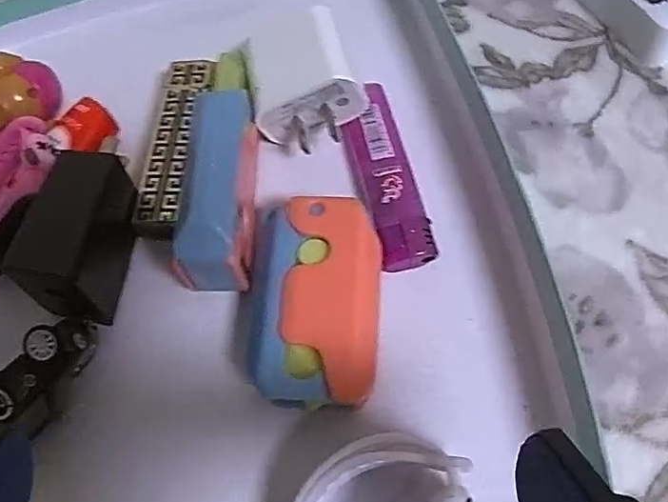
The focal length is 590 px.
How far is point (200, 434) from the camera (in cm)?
19.1
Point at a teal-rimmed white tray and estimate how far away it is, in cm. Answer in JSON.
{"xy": [536, 254], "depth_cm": 17.9}
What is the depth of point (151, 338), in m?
0.208
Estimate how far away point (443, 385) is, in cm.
18.8
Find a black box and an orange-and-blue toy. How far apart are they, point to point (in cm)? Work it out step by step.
Black box: pixel (69, 245), depth ~ 18.2 cm
Orange-and-blue toy: pixel (317, 302), depth ~ 18.4 cm
Offset across the image ~ 8.1 cm
Depth offset = 18.4 - 18.2 = 0.2 cm
Distance = sqrt(offset across the image**2 + depth offset**2) = sqrt(8.1**2 + 0.2**2) = 8.1 cm
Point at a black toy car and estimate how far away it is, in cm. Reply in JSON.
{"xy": [17, 388], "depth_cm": 17.5}
